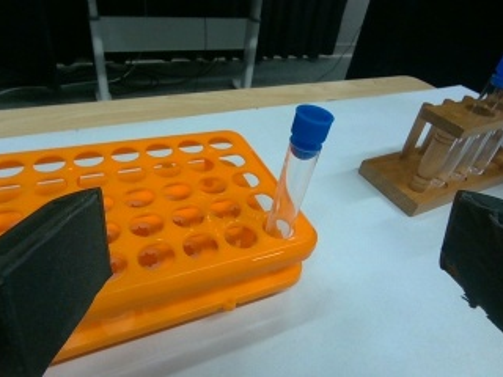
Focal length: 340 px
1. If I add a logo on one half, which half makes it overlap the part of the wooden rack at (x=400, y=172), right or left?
right
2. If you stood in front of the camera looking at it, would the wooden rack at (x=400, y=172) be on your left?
yes
